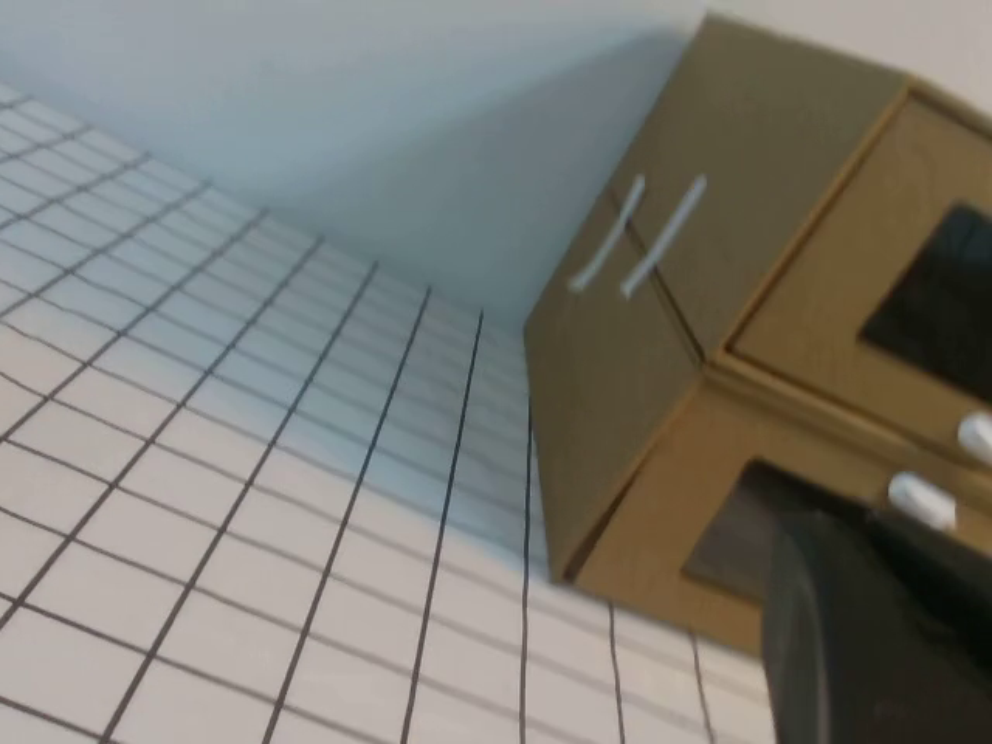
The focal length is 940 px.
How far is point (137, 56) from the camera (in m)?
0.641
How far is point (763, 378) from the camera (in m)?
0.405
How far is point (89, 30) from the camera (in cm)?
63.5
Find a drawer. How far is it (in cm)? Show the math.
Location: (876, 318)
Opposite edges: (851, 406), (981, 135)
Size in the image = √((981 - 851)² + (406 - 135)²) = 301 px
True size ≈ 12.0 cm
Depth = focal length · true size / size in the image = 940 · 12.0 / 301 = 37.5 cm
